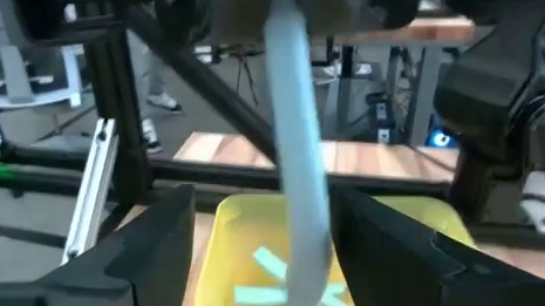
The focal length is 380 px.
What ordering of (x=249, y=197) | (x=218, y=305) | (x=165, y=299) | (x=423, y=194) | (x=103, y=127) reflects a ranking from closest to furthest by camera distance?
(x=165, y=299) < (x=218, y=305) < (x=249, y=197) < (x=103, y=127) < (x=423, y=194)

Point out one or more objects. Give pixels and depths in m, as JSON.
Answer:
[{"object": "blue-handled spoon", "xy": [298, 201], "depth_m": 0.094}, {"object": "yellow bin", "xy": [237, 247], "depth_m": 0.330}]

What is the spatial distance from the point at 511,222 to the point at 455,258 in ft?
1.136

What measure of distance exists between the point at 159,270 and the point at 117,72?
0.324m

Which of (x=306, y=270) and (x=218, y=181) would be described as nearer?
(x=306, y=270)

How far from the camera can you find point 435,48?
1252mm

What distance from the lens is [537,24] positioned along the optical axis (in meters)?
0.299

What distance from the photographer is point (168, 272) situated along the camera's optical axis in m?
0.074

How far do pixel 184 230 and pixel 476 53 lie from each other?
12.49 inches

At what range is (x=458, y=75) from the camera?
1.070ft

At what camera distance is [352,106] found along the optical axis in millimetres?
2426

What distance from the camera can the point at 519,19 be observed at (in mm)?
307

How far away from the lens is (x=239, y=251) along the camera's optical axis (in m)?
0.332

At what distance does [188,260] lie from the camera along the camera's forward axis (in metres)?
0.091

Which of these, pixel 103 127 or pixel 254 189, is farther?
pixel 254 189

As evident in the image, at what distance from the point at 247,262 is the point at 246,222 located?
0.035m

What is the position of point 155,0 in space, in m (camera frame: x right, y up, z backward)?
(-0.034, 0.044, -0.105)

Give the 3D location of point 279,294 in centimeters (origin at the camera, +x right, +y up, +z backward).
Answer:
(0.5, -11.1, -30.4)
